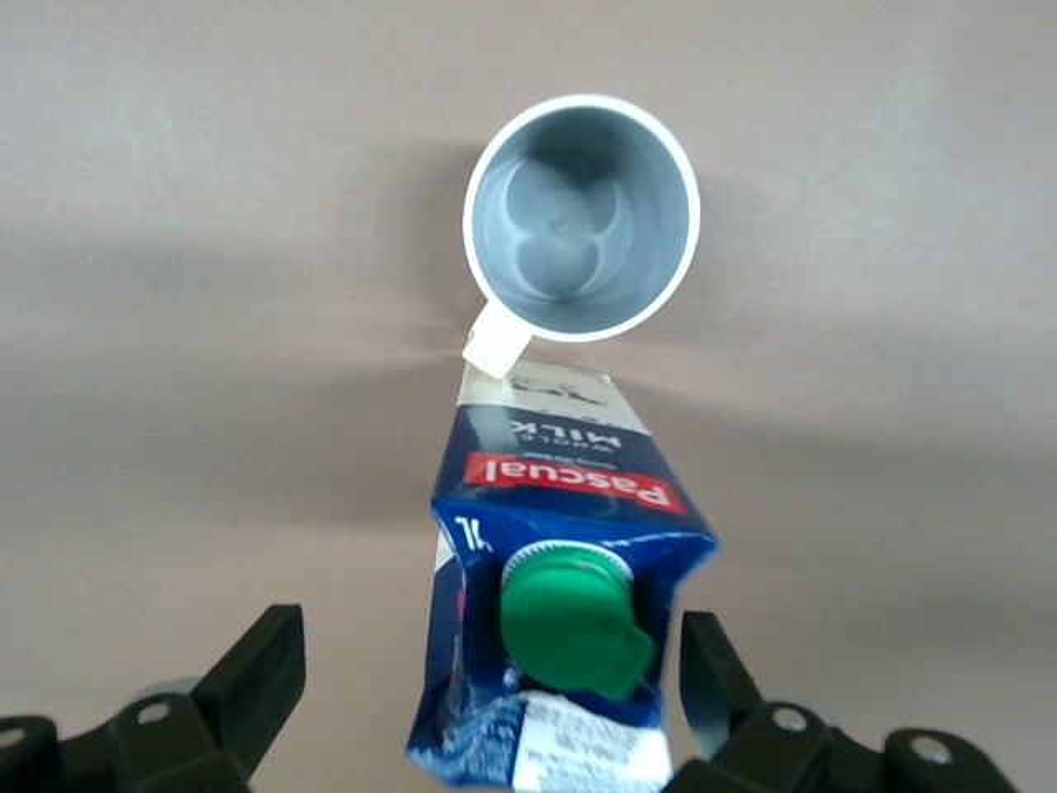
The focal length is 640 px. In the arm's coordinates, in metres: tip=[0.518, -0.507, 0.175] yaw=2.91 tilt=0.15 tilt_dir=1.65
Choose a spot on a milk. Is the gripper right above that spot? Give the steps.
Milk: at (554, 620)
Going straight down, the gripper lands at: (493, 645)
Gap right in the image ~ 0.015 m
Gap up in the image ~ 0.017 m
Image right, in the arm's axes = (cos(yaw), sin(yaw)) = (cos(2.91), sin(2.91)) = (-0.973, 0.230)
Image up, in the arm's axes = (-sin(yaw), cos(yaw)) = (-0.230, -0.973)
Move = gap right * image right + gap up * image up = 0.015 * (-0.973, 0.230) + 0.017 * (-0.230, -0.973) = (-0.019, -0.013) m
New position = tip + move = (0.518, -0.507) + (-0.019, -0.013) = (0.499, -0.520) m
Distance to move = sqrt((-0.019)**2 + (-0.013)**2) = 0.023 m
Lined up (within 0.02 m)? 0.023 >= 0.02, so no
